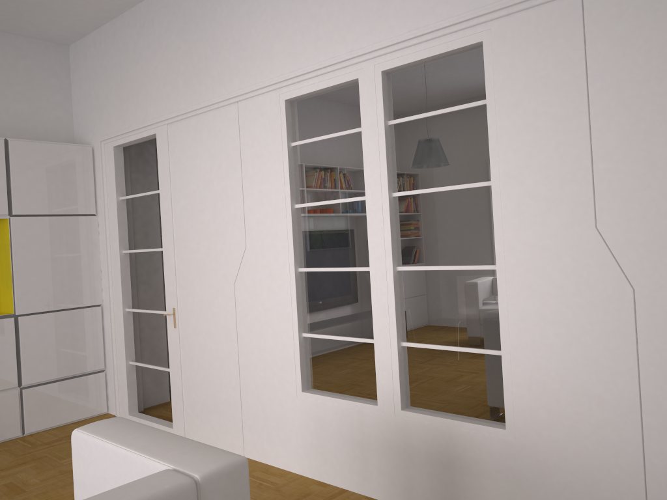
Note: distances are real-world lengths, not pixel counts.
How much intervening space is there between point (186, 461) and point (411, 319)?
1.67 m

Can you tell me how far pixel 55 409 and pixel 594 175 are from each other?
4.65 meters

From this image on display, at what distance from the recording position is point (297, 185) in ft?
12.0

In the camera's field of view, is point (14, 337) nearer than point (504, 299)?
No

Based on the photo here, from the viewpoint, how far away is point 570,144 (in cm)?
247

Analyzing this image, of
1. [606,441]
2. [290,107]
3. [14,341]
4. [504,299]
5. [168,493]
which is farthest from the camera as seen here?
[14,341]

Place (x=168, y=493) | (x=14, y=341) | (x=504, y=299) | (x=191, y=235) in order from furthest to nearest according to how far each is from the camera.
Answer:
(x=14, y=341) → (x=191, y=235) → (x=504, y=299) → (x=168, y=493)

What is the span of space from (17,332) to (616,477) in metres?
4.49

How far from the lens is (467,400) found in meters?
2.90

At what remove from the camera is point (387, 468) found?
3.19m

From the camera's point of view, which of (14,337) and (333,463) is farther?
(14,337)

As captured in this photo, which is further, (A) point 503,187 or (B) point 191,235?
(B) point 191,235

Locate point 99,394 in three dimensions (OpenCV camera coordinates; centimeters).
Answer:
(-213, 143, 526)

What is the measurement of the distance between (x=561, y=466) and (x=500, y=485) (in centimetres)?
34

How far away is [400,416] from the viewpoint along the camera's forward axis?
313 centimetres

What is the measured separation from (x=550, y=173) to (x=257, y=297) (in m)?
2.10

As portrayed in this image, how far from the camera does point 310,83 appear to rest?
3480mm

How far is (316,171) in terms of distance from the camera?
3532 millimetres

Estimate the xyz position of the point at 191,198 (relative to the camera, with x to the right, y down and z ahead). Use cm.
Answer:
(-106, -29, 433)

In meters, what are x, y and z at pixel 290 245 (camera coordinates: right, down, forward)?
(-0.27, 0.05, 3.65)

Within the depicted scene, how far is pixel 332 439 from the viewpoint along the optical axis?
347 centimetres

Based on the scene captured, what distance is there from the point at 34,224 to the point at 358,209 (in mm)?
3122

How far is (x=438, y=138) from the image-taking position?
2957 millimetres
